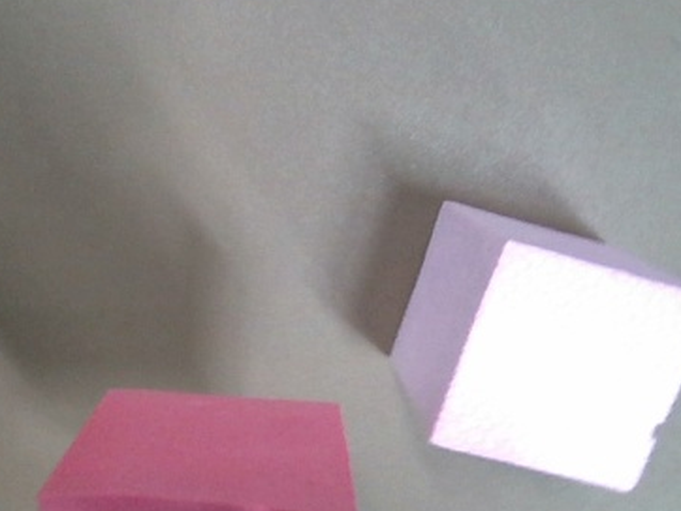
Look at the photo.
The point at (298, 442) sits 6.2 in from the camera.
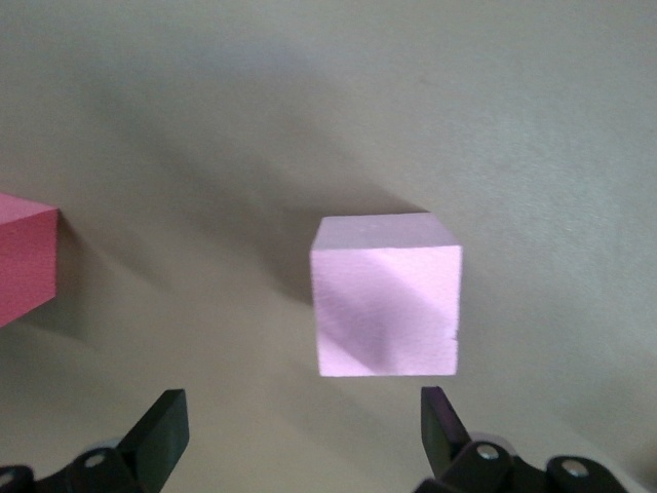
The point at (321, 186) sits 8.3 in from the camera.
